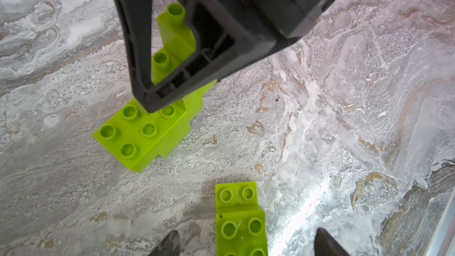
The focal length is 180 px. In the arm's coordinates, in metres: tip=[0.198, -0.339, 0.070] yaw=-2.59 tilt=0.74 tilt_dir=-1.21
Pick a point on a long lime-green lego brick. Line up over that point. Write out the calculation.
Long lime-green lego brick: pixel (240, 216)
Where the gripper would land: (242, 228)
Offset right in the image ~ -0.002 m
Offset up in the image ~ 0.006 m
Image right, in the arm's axes = (cos(yaw), sin(yaw)) = (cos(-2.59), sin(-2.59)) = (-0.852, -0.524)
Image up, in the arm's axes = (-sin(yaw), cos(yaw)) = (0.524, -0.852)
Move = offset right * image right + offset up * image up = -0.002 * (-0.852, -0.524) + 0.006 * (0.524, -0.852) = (0.005, -0.004) m
New position = tip + move = (0.198, -0.339) + (0.005, -0.004) = (0.203, -0.343) m
Distance to move = sqrt(0.005**2 + (-0.004)**2) = 0.006 m
Lined up to begin with (within 0.02 m)? 0.006 < 0.02, so yes
